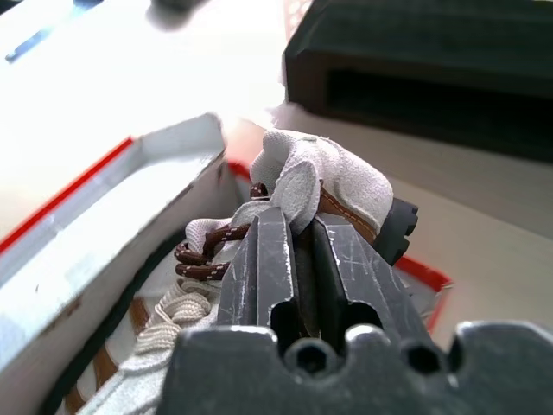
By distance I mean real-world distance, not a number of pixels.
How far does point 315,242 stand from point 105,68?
1.279 feet

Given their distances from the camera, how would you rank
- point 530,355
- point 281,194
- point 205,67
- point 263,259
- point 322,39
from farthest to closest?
point 205,67, point 322,39, point 281,194, point 263,259, point 530,355

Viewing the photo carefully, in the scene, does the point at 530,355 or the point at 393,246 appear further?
the point at 393,246

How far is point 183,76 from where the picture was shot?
347mm

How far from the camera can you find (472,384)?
4.2cm

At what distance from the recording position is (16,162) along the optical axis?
1.053ft

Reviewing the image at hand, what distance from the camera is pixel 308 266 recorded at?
8.9 centimetres

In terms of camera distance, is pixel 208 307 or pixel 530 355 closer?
pixel 530 355

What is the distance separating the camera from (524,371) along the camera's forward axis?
42 mm

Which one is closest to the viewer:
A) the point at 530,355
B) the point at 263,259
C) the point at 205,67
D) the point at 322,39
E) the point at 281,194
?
the point at 530,355

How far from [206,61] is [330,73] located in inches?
6.48

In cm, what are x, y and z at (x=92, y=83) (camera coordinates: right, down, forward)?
(-19.6, -13.5, 37.1)

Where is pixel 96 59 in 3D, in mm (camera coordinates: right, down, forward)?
(-204, -172, 394)

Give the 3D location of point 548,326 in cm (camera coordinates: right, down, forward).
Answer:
(14.3, 6.2, 17.4)

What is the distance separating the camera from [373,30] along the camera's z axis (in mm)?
229

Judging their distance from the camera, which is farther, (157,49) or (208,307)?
(157,49)

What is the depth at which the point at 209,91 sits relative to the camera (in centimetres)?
32.6

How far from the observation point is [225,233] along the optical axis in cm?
11.7

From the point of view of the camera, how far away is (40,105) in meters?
0.366

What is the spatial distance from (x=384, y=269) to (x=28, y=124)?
40.6cm

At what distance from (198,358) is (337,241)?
0.040 m

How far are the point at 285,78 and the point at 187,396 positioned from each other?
0.249 meters

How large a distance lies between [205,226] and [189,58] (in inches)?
11.51
